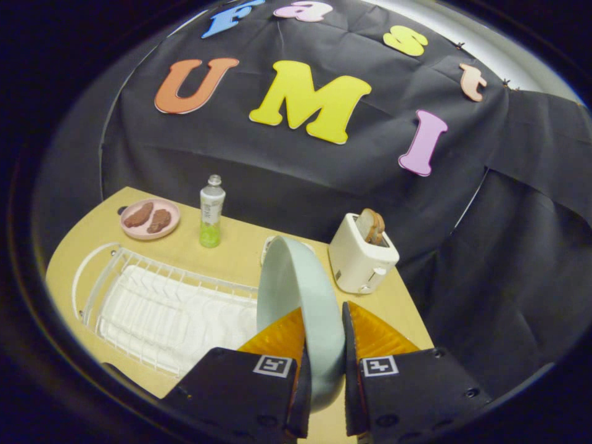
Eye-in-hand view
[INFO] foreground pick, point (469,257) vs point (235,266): point (235,266)
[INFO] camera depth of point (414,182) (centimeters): 67.6
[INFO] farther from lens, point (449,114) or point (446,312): point (446,312)
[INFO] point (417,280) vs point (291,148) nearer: point (291,148)
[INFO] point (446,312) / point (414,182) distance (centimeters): 69.9
